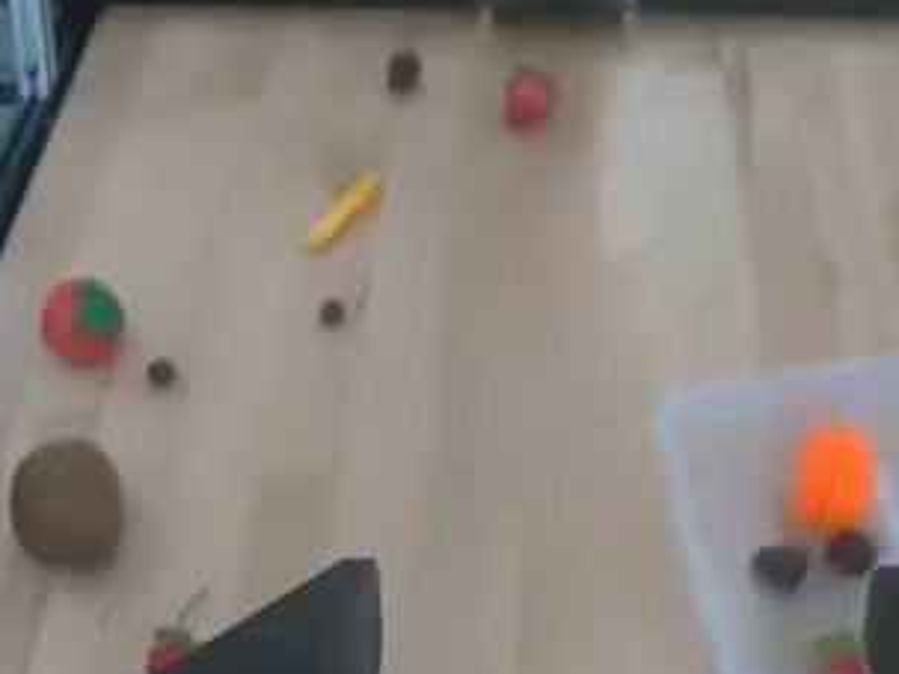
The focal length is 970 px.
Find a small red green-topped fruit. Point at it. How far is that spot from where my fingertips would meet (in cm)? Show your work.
Where the fingertips would meet: pixel (635, 619), depth: about 10.9 cm
Small red green-topped fruit: pixel (81, 319), depth: about 54.5 cm
Ahead = object depth - fingertip depth = 54.5 - 10.9 = 43.6 cm
Right of the fingertips: about -27.2 cm
Down from the fingertips: about -9.6 cm
Distance = sqrt(ahead^2 + right^2 + down^2) = sqrt(43.6^2 + (-27.2)^2 + (-9.6)^2) = 52.3 cm
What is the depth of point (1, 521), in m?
0.513
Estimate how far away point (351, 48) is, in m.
0.714
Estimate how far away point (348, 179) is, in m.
0.644
